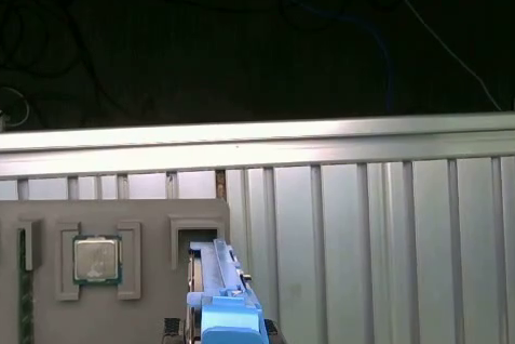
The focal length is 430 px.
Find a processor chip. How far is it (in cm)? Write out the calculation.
Pixel: (97, 253)
Endpoints: (97, 237), (97, 282)
Span in the image = 282 - 237 = 45 px
Real span ≈ 3.5 cm
Depth = focal length * real span / span in the image = 430 * 3.5 / 45 = 33.4 cm
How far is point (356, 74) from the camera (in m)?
1.206
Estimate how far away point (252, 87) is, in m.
1.187
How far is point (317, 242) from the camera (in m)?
0.356
